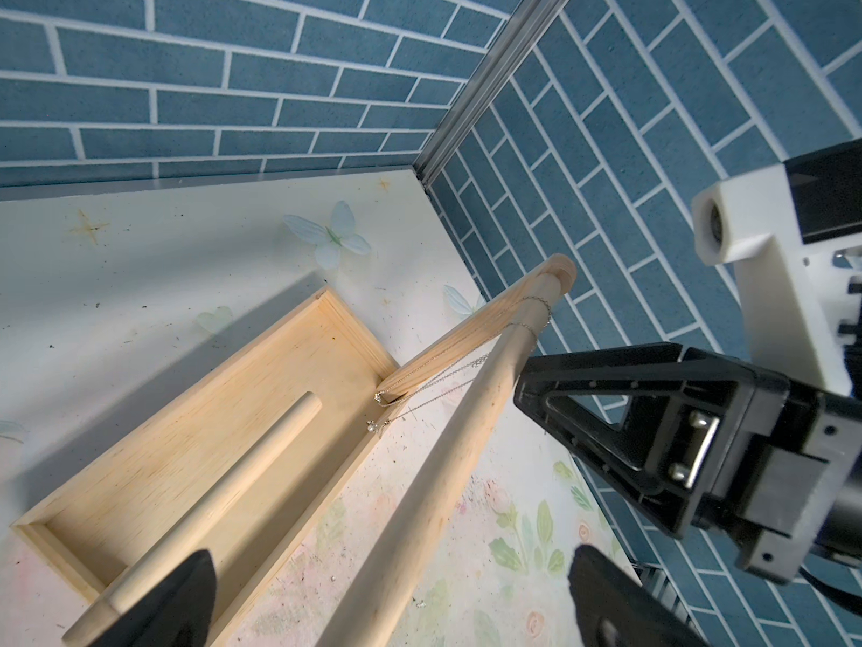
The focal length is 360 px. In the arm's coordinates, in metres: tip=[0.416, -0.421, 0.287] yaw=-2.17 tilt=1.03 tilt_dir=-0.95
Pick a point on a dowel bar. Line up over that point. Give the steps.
Dowel bar: at (446, 448)
Where the gripper would land: (232, 544)
Error right in the picture ≈ 0.037 m
Error up in the picture ≈ 0.033 m
Picture right, in the arm's axes = (cos(yaw), sin(yaw)) = (cos(-2.17), sin(-2.17)) = (-0.564, -0.826)
Picture up, in the arm's axes = (-sin(yaw), cos(yaw)) = (0.826, -0.564)
Move = error right × picture right + error up × picture up = 0.037 × (-0.564, -0.826) + 0.033 × (0.826, -0.564) = (0.006, -0.049) m
Goal = tip + move = (0.416, -0.421) + (0.006, -0.049) = (0.422, -0.470) m
Length of the move = √(0.006² + (-0.049)²) = 0.049 m
Lined up before the move (within 0.02 m)? 0.049 ≥ 0.02, so no
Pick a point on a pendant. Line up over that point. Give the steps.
Pendant: at (373, 429)
Where the gripper would land: (232, 544)
Error right in the picture ≈ 0.122 m
Error up in the picture ≈ 0.103 m
Picture right, in the arm's axes = (cos(yaw), sin(yaw)) = (cos(-2.17), sin(-2.17)) = (-0.564, -0.826)
Picture up, in the arm's axes = (-sin(yaw), cos(yaw)) = (0.826, -0.564)
Move = error right × picture right + error up × picture up = 0.122 × (-0.564, -0.826) + 0.103 × (0.826, -0.564) = (0.016, -0.159) m
Goal = tip + move = (0.416, -0.421) + (0.016, -0.159) = (0.432, -0.580) m
Length of the move = √(0.016² + (-0.159)²) = 0.160 m
Lined up before the move (within 0.02 m)? 0.160 ≥ 0.02, so no
